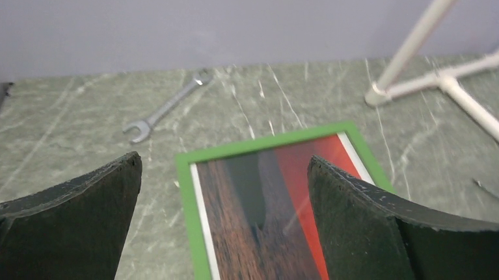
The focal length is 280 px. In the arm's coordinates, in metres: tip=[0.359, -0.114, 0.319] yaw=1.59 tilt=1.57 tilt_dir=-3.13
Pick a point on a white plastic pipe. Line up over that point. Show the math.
White plastic pipe: pixel (436, 10)
Where the gripper would land: (214, 275)
Error right in the image ≈ 0.302 m
Error up in the image ≈ 0.304 m
Image right, in the arm's axes = (cos(yaw), sin(yaw)) = (cos(1.59), sin(1.59)) = (-0.019, 1.000)
Image up, in the arm's axes = (-sin(yaw), cos(yaw)) = (-1.000, -0.019)
Move = error right · image right + error up · image up = 0.302 · (-0.019, 1.000) + 0.304 · (-1.000, -0.019) = (-0.310, 0.296) m
Goal = tip + move = (0.359, -0.114) + (-0.310, 0.296) = (0.049, 0.182) m
Length of the move = √((-0.310)² + 0.296²) = 0.429 m
Lined up to begin with (within 0.02 m)? 0.429 ≥ 0.02, so no
